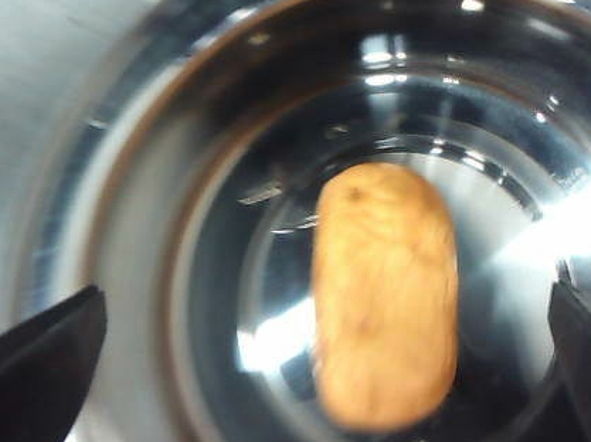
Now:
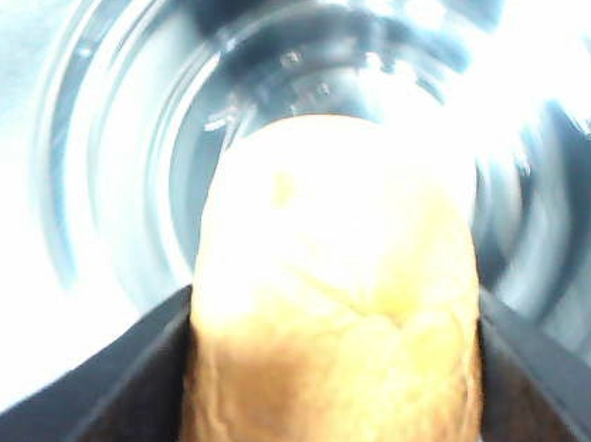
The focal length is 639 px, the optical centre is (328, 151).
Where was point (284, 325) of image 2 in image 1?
moved
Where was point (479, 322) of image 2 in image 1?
on the gripper
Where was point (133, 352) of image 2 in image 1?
on the gripper
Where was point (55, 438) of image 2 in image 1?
on the gripper
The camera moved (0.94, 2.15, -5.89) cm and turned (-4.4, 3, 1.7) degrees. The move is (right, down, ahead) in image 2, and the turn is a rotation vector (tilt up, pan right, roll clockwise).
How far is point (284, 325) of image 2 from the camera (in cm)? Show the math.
In image 1: it moved, so can't triangulate
Depth by eye ≈ 8.7 cm
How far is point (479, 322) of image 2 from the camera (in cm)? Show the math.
In image 1: it moves with the camera, so can't triangulate
Depth by eye ≈ 10.6 cm
